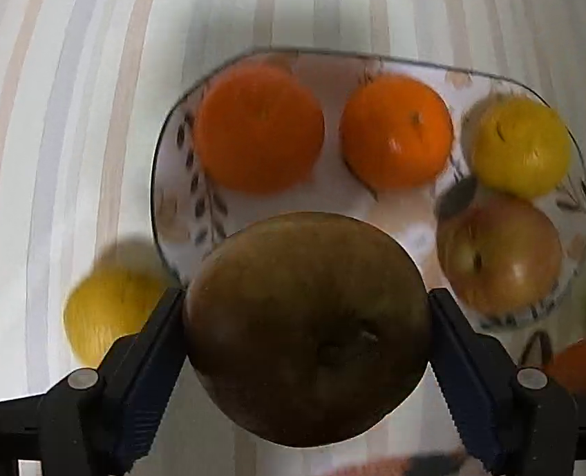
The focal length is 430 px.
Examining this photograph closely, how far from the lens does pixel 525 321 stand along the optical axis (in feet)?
0.750

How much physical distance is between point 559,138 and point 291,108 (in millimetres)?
152

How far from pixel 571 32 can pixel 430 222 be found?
24.4 centimetres

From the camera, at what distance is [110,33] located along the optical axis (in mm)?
231

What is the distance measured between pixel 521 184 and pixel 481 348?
15.5 cm

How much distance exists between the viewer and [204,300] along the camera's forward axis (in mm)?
97

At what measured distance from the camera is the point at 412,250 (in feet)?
0.792

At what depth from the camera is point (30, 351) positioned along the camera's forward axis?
0.693 ft

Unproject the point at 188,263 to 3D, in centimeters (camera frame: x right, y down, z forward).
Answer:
(-5.2, 1.3, 20.6)

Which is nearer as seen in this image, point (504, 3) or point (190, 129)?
point (190, 129)

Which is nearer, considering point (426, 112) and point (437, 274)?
point (426, 112)

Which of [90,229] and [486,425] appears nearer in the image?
[486,425]

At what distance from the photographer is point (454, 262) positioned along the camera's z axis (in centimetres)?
20.4

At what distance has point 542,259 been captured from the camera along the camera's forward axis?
0.616 ft

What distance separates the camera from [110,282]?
0.591ft

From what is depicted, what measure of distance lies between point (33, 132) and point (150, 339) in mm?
198

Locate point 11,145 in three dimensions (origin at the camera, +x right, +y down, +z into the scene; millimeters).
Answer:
(-176, -51, 217)
